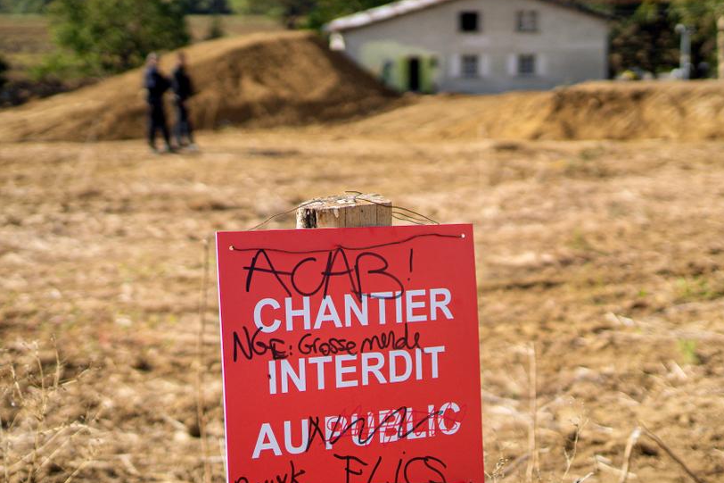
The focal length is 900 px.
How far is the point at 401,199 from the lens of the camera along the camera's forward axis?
12.2 m

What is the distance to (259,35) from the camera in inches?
1307

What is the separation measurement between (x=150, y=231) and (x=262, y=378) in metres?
8.14

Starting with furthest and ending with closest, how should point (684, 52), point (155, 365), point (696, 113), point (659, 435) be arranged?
point (684, 52) → point (696, 113) → point (155, 365) → point (659, 435)

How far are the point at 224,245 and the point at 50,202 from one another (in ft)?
33.0

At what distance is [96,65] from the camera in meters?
48.6

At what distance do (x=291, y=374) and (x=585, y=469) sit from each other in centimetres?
274

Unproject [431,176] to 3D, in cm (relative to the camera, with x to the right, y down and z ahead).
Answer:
(112, -106, 1460)

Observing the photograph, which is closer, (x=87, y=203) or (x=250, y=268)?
(x=250, y=268)

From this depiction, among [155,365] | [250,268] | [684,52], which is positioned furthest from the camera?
[684,52]

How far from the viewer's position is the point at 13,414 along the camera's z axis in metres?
4.86

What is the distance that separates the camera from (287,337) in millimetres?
2247

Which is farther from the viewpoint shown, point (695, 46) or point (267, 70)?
point (695, 46)

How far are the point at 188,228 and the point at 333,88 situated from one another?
19.1 metres

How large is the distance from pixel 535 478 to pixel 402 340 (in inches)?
75.4

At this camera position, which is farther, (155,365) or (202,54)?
(202,54)

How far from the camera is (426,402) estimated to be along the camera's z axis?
2.41m

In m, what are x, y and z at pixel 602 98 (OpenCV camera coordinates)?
(5.92, -3.52, 22.16)

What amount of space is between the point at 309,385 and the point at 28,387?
3.48 m

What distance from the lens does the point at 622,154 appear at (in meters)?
16.3

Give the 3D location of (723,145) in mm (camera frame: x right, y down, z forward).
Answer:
(7008, -1873, 17518)

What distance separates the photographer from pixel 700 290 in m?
7.48

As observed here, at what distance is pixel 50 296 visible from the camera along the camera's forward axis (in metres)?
7.30
